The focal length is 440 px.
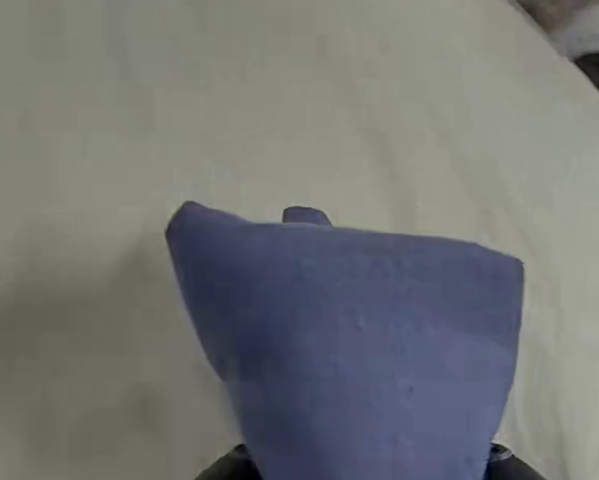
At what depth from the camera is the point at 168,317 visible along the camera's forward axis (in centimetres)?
23.2

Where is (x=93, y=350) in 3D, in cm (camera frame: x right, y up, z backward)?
(-10.4, -5.4, -20.5)

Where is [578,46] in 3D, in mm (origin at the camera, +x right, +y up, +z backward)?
(858, 618, -1112)

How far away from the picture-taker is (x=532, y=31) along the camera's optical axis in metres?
0.768

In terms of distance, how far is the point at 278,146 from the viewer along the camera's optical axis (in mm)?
309

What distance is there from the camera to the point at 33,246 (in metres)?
0.206

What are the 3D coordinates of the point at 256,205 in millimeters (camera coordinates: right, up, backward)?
(-28, 22, -284)

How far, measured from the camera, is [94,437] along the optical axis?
0.622 ft

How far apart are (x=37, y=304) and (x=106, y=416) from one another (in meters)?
0.064

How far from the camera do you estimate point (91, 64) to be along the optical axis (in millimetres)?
256

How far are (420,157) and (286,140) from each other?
138mm

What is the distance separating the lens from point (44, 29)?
0.805 feet

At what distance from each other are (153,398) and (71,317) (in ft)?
0.189

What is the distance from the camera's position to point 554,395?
36.4 centimetres

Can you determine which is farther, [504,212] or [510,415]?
[504,212]

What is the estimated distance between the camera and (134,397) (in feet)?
0.679

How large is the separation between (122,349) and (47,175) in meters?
0.103

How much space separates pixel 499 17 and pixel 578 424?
684 millimetres

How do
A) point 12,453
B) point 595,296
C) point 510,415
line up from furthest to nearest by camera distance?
1. point 595,296
2. point 510,415
3. point 12,453

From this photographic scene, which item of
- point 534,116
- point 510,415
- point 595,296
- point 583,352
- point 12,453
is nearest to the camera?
point 12,453

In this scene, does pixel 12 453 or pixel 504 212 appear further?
pixel 504 212

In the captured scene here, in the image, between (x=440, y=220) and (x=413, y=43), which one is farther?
(x=413, y=43)

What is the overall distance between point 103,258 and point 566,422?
426mm
